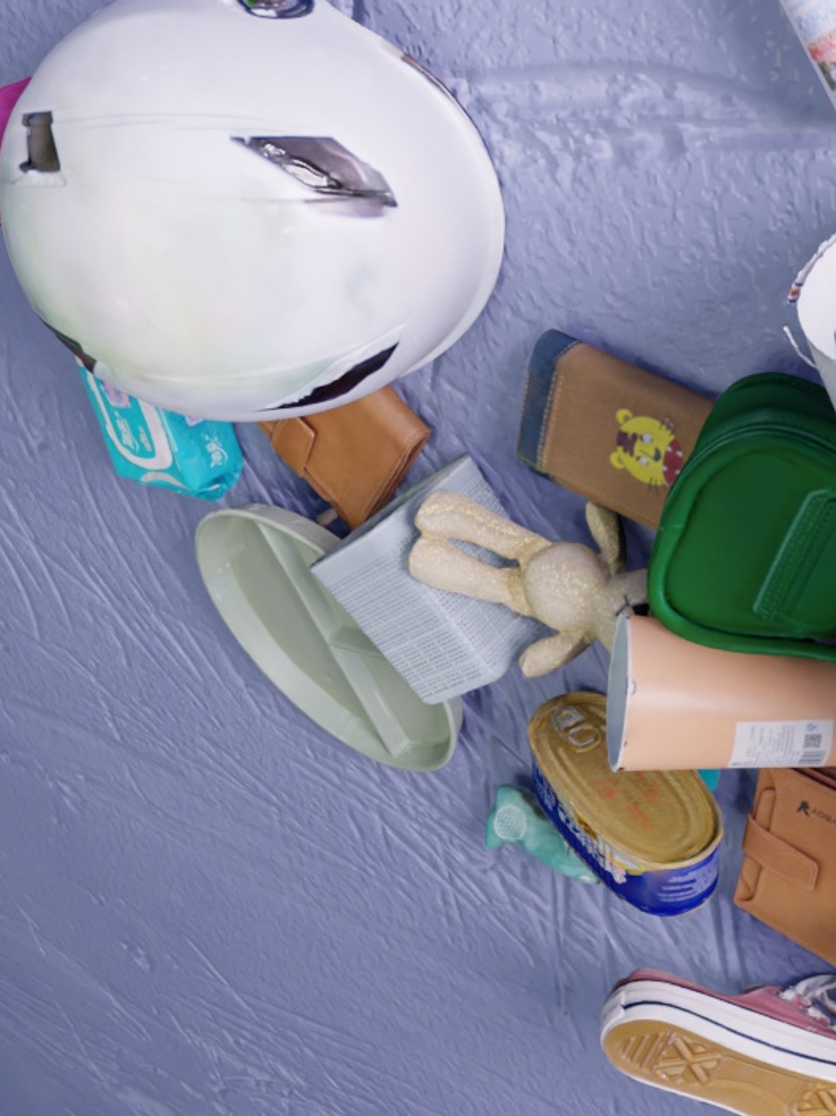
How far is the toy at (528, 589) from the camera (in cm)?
77.1
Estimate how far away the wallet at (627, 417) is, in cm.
73.6
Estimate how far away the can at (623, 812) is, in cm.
83.9
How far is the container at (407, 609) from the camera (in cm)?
84.6
